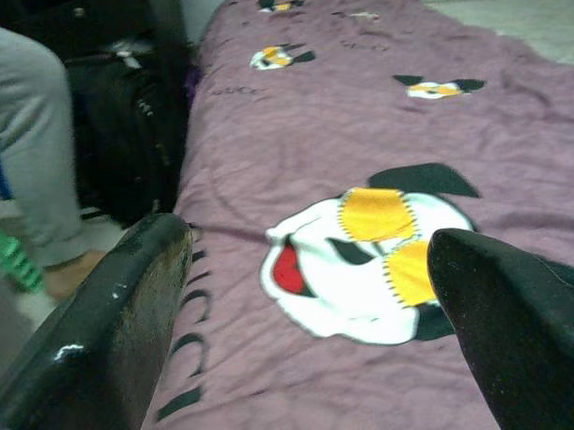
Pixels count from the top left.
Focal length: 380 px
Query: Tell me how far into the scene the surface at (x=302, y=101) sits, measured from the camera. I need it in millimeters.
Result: 590 mm.
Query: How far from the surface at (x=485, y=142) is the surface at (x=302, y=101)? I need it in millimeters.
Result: 271 mm.
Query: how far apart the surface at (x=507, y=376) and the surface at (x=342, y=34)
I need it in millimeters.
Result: 906 mm.
